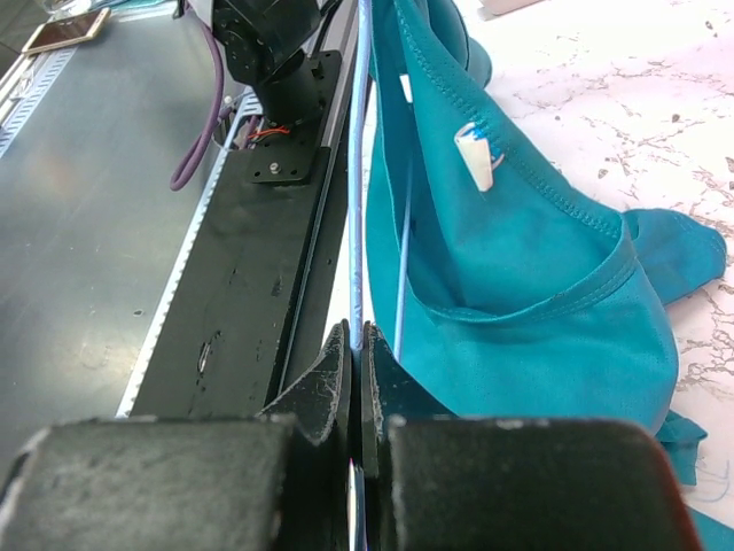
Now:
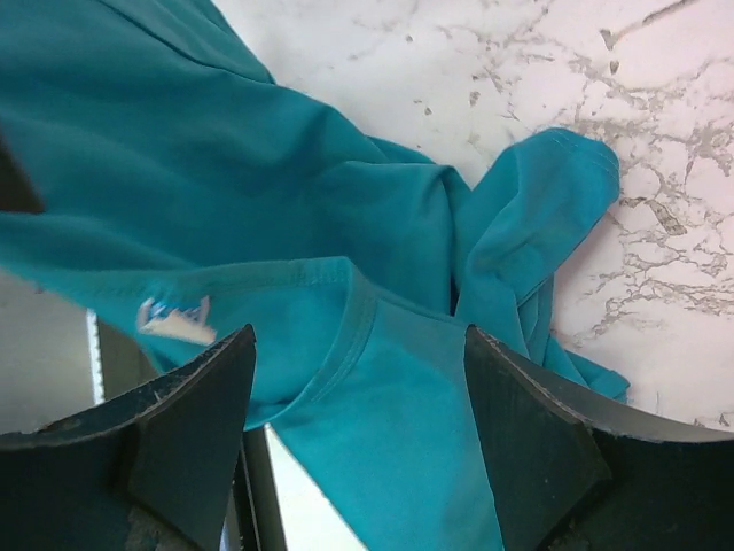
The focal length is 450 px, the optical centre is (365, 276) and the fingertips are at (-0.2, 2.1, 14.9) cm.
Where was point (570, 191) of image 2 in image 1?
[681, 256]
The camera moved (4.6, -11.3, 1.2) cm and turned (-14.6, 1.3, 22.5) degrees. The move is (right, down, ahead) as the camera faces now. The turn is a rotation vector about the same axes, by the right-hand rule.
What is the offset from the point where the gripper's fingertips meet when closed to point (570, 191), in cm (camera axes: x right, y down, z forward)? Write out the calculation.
In image 1: (681, 256)
Lens distortion: small
Without the rotation = (681, 256) rotated by (14.6, -1.3, -22.5) degrees = (634, 13)
Parallax in y = 13 - 191 = -178 px
Pixels from centre = 13 - 276 = -263 px
Depth = (focal length · move down - pixels from centre · move ahead) / parallax = (450 · (-11.3) - (-263) · 1.2) / (-178) = (-5085 - (-315.6)) / (-178) = -4769.4 / (-178) = 26.8 cm
Right of the camera = (x - centre x) · depth / focal length = (570 - 365) · 26.8 / 450 = 12.2 cm
Down from the camera = (y - centre y) · depth / focal length = (191 - 276) · 26.8 / 450 = -5.1 cm
Offset = (right, down, depth) - fingertips = (12.2, -5.1, 26.8) - (-0.2, 2.1, 14.9) = (12.4, -7.2, 11.9) cm
Would closing now pinch that exact spot? no
